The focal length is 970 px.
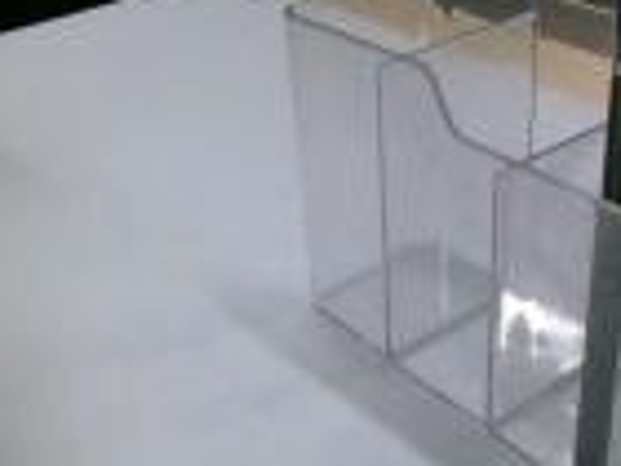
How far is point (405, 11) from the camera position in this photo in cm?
29.0

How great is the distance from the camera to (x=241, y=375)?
0.950 ft

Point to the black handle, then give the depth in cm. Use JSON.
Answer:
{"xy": [618, 130], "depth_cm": 22.4}

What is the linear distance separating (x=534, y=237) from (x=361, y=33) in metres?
0.10

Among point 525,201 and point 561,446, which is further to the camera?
point 561,446

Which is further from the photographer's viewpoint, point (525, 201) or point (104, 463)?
point (104, 463)

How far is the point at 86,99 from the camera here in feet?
1.59

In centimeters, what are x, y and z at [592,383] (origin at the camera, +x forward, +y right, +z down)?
(21.7, 6.4, 3.4)

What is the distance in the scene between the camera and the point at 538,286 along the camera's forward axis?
21.9cm

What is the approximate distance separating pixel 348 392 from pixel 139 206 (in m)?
0.14

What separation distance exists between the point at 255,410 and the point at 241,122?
0.656ft

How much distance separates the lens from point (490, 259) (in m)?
0.23

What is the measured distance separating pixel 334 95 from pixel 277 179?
0.14 m

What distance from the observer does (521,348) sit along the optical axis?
0.765ft

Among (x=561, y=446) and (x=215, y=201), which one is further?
(x=215, y=201)

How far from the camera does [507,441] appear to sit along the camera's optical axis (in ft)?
0.83

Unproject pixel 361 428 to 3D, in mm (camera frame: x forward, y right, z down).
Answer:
(266, 14, 54)

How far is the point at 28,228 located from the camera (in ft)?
1.24
